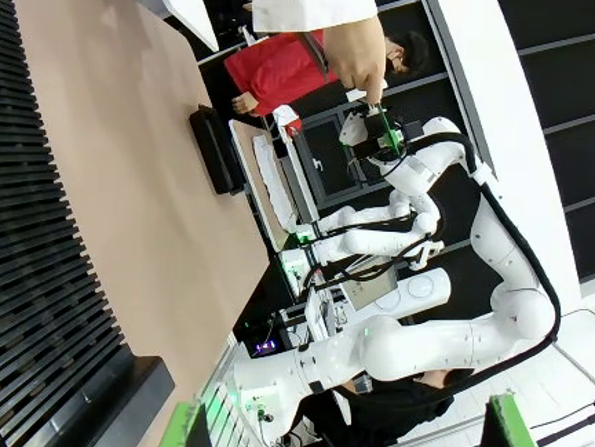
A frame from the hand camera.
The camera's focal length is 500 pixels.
distance from camera to the spot at pixel (568, 174), in m? Answer in JSON.
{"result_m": 4.77}
So how far away from us is the spot at pixel (21, 105) in this picture, in m? Answer in JSON.
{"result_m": 0.34}
Which one is farther, camera-wise: the spot at pixel (211, 319) or the spot at pixel (400, 7)? Answer in JSON.
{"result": "spot at pixel (400, 7)"}
Find the depth of the spot at pixel (530, 137). (in m) Answer in JSON.
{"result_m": 4.59}
What is the depth value of the spot at pixel (269, 149), in m? Answer in JSON.
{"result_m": 2.92}
Distance of the spot at pixel (579, 32) from the lens, in m? Answer in JSON.
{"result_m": 4.47}
dist the spot at pixel (400, 7) to the spot at pixel (568, 174), in m? Answer in JSON.
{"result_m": 2.48}
